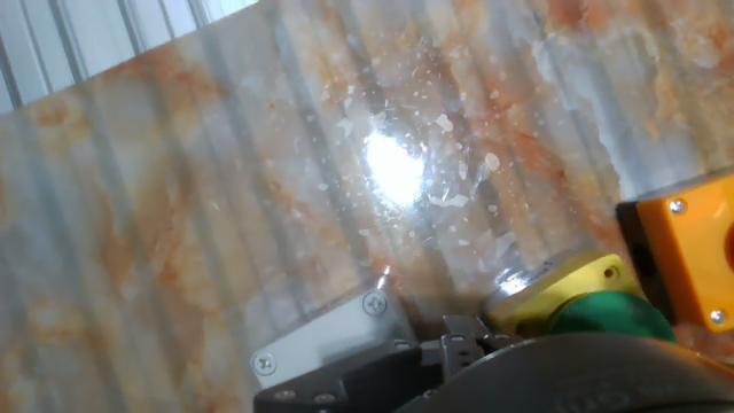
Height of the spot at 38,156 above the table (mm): 0
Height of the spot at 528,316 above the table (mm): 67
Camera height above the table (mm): 333
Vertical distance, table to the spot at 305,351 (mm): 84
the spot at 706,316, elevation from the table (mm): 62
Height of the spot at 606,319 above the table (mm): 88
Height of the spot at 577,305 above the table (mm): 86
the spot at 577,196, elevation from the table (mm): 0
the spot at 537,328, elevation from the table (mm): 67
